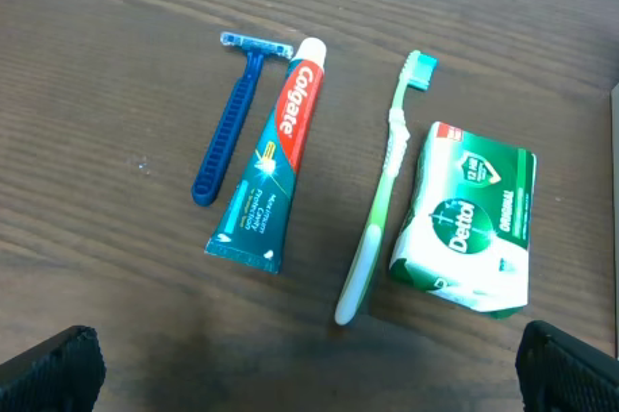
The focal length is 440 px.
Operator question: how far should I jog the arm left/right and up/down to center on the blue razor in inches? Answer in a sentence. Aiming the tool tip at the blue razor without moving forward requires 1.5 inches to the left and 0.1 inches up.
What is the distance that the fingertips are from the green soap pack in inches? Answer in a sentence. The gap from the gripper tips to the green soap pack is around 5.0 inches.
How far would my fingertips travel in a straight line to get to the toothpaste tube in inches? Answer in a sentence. The straight-line distance between the gripper tips and the toothpaste tube is 5.3 inches.
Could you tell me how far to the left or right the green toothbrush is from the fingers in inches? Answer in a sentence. Measured left/right from the fingertips, the green toothbrush sits 1.8 inches to the right.
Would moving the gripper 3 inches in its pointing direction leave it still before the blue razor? yes
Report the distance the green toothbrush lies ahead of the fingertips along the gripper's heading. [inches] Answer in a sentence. In the pointing direction, the distance still to close between the jaws and the green toothbrush is 5.4 inches.
